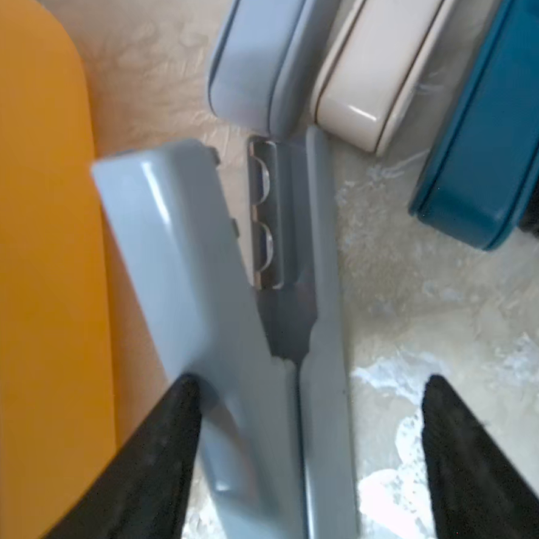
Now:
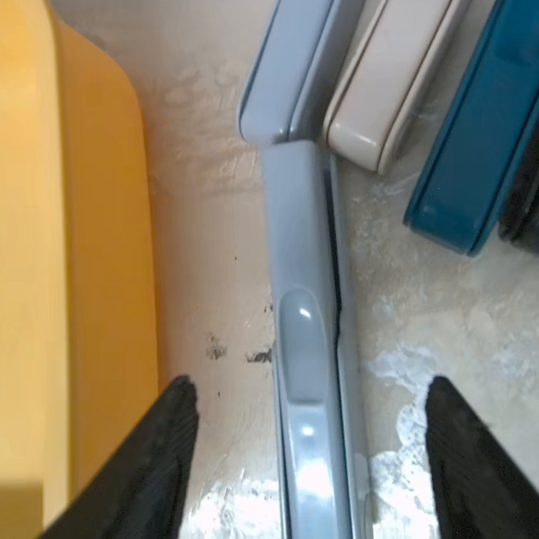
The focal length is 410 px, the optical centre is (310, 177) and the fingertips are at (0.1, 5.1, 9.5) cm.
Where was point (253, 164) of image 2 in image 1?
[225, 142]
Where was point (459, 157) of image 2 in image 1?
[480, 134]
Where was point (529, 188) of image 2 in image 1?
out of view
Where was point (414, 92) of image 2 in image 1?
[424, 57]
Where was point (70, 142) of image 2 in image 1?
out of view
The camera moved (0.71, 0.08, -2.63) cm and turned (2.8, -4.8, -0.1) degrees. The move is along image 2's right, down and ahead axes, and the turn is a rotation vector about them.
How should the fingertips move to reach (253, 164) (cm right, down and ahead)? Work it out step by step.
Match in image 1: (225, 142)
Lens distortion: small
Corrected for the turn = (225, 142) rotated by (-2.8, 4.8, 0.1) degrees = (261, 162)
Shift in x = 261 - 253 = 8 px, too small to triangulate
Estimated depth ≈ 18.7 cm
Right of the camera = (x - centre x) * depth / focal length = (253 - 310) * 18.7 / 410 = -2.6 cm
Down from the camera = (y - centre y) * depth / focal length = (164 - 177) * 18.7 / 410 = -0.6 cm
Offset = (right, down, depth) - fingertips = (-2.6, -0.6, 18.7) - (0.1, 5.1, 9.5) = (-2.7, -5.7, 9.2) cm
Between the fingers? no
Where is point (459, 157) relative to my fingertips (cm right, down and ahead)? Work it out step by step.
Match in image 1: (480, 134)
Lens distortion: small
Corrected for the turn = (480, 134) rotated by (-2.8, 4.8, 0.1) degrees = (521, 153)
Shift in x = 521 - 459 = 62 px
Pixels from centre = 521 - 310 = 211 px
Depth = (focal length * move right - pixels from centre * move ahead) / shift = (410 * 0.71 - 211 * (-2.63)) / 62 = (291.1 - (-554.93)) / 62 = 846.03 / 62 = 13.6 cm
Right of the camera = (x - centre x) * depth / focal length = (459 - 310) * 13.6 / 410 = 4.9 cm
Down from the camera = (y - centre y) * depth / focal length = (157 - 177) * 13.6 / 410 = -0.7 cm
Offset = (right, down, depth) - fingertips = (4.9, -0.7, 13.6) - (0.1, 5.1, 9.5) = (4.8, -5.8, 4.1) cm
Between the fingers? no
